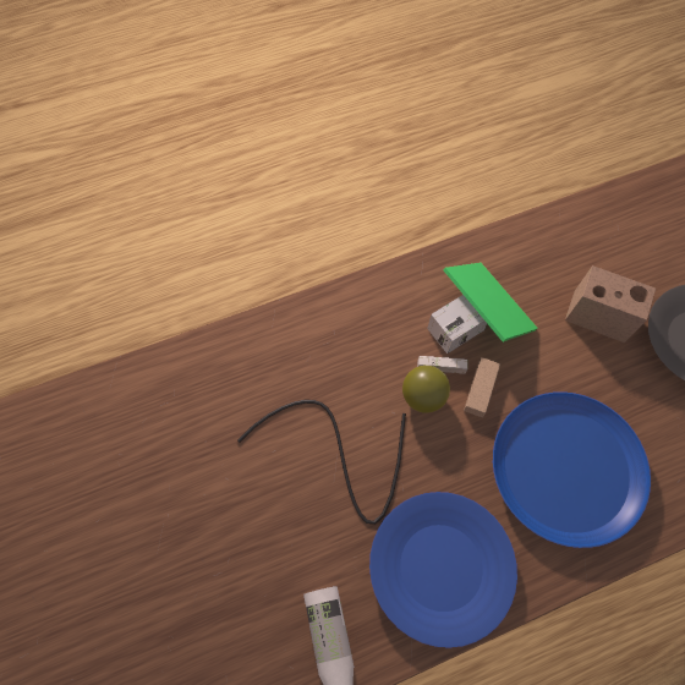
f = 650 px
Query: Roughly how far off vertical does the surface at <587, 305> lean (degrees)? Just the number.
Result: 1
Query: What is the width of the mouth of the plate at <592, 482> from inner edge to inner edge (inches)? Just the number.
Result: 8
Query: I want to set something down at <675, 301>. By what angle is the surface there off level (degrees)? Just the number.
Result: 29
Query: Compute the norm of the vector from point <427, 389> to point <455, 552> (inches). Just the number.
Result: 9
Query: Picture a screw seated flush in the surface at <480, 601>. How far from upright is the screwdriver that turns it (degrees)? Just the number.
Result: 22
